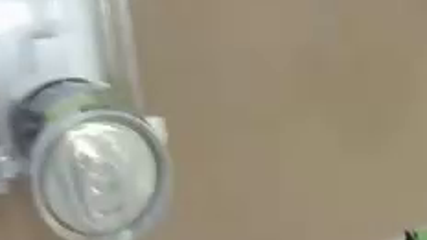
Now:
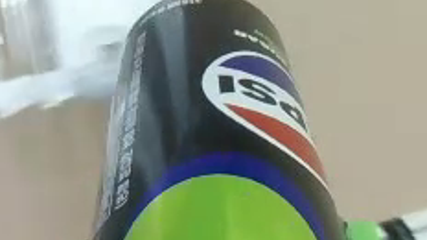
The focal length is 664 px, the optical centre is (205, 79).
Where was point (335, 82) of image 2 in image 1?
[276, 151]
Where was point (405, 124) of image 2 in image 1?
[336, 189]
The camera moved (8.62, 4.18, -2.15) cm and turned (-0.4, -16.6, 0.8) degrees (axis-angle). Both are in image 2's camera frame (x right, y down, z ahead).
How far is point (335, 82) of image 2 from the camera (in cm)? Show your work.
In image 1: (276, 151)
Lens distortion: small
Corrected for the turn = (276, 151) rotated by (0.4, 16.6, -0.8) degrees = (484, 149)
Shift in x = 484 - 335 = 149 px
Pixels from centre = 484 - 205 = 279 px
Depth = (focal length * move right - pixels from centre * move ahead) / shift = (664 * 8.62 - 279 * (-2.15)) / 149 = (5723.68 - (-599.85)) / 149 = 6323.53 / 149 = 42.4 cm
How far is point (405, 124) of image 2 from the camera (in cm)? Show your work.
In image 1: (336, 189)
Lens distortion: too large to triangulate
Depth by eye ≈ 43.5 cm
